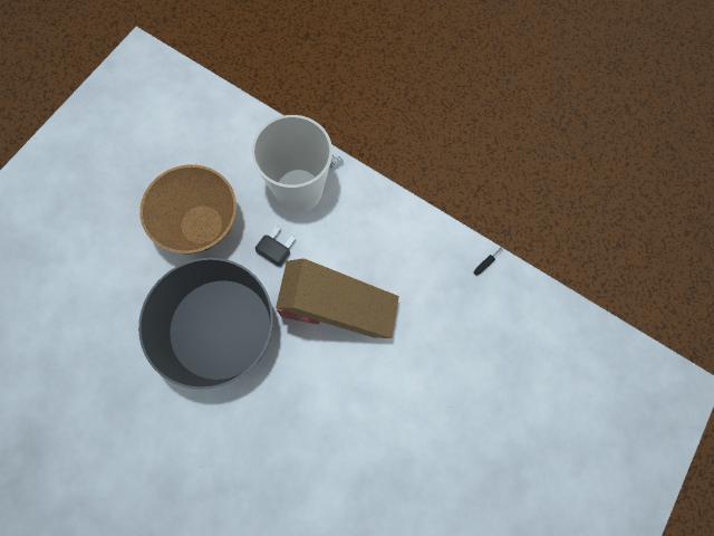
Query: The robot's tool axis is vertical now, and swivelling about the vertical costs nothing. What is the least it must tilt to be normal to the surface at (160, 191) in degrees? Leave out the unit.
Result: 70
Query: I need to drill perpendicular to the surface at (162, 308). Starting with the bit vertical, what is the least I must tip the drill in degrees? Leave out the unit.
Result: 82
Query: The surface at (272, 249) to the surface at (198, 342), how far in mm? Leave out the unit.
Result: 136
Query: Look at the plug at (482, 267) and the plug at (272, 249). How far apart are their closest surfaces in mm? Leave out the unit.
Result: 220
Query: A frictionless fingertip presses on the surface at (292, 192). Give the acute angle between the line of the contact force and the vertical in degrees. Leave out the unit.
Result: 84
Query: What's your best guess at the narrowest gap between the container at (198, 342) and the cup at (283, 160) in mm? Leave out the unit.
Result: 89
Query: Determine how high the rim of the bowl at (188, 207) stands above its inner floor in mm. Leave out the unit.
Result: 54
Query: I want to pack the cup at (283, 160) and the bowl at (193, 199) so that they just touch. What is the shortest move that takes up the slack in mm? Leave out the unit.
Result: 37
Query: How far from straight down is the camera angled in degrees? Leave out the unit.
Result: 15
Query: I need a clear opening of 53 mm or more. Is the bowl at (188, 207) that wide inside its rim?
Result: yep
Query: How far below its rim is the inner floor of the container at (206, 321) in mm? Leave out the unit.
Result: 63
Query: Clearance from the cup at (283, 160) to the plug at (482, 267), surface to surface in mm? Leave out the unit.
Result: 208
